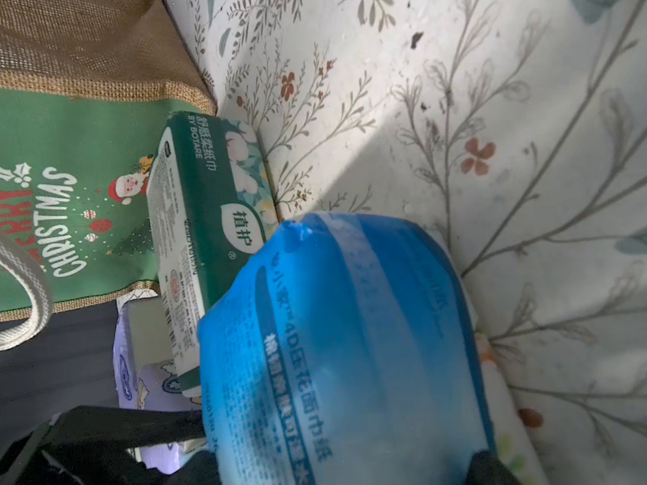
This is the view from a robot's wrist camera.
| farther target (pixel <373, 188>, pixel <145, 376>) | pixel <145, 376> |
| closer to camera (the green-and-white pk vs pixel <101, 375>) | green-and-white pk |
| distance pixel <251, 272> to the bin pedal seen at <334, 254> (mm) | not in the image |
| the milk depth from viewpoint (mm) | not visible |
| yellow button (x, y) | can't see any yellow button |
